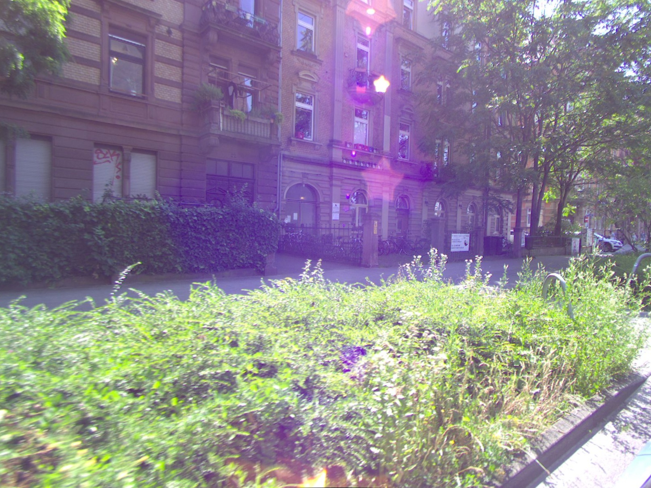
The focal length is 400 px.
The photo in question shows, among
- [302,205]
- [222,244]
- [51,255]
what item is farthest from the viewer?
[302,205]

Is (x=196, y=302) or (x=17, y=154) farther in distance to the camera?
(x=17, y=154)

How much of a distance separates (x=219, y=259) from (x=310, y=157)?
392 inches

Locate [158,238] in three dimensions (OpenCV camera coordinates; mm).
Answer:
(-3654, -130, 9021)

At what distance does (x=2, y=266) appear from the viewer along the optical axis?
7.24 metres

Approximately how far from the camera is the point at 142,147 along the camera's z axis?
47.3 ft

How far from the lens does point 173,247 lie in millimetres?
9174

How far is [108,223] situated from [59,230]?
82 cm

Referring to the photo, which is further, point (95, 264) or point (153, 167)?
point (153, 167)

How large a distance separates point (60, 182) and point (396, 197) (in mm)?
15814

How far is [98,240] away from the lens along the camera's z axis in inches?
324

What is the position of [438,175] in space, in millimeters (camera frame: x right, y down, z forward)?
(6740, -3928, 23751)

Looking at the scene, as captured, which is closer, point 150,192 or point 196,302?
point 196,302

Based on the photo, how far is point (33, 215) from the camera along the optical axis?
25.0 feet

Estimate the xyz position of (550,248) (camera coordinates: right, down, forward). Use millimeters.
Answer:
(12545, 227, 22053)

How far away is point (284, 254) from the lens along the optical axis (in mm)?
16866

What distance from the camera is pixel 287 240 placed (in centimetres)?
1709

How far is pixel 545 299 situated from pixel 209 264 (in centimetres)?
739

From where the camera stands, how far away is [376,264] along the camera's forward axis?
519 inches

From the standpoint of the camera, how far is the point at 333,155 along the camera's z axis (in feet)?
64.1

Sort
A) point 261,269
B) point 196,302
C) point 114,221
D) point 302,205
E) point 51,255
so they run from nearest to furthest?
point 196,302 < point 51,255 < point 114,221 < point 261,269 < point 302,205

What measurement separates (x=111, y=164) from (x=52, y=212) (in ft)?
22.6

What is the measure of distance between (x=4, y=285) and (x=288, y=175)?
39.8 ft
